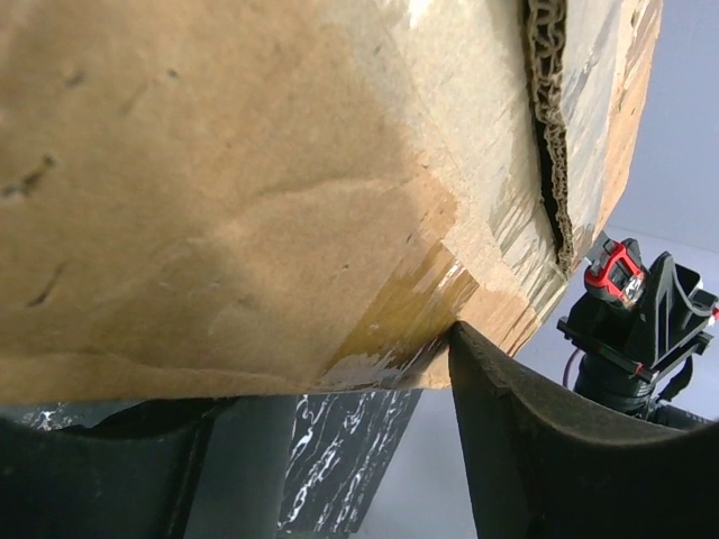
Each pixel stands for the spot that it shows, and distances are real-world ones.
How far is the point at <682, 293> to the point at <429, 211>? Reply in plain English.
Answer: That's roughly 328 millimetres.
How far away does the point at <276, 208> sit from the point where this was shot? Reply in plain English.
Answer: Somewhere near 65 millimetres.
Measure the point at <458, 271> to the point at <208, 263>, straight line. Reply in plain English.
Answer: approx 71 millimetres
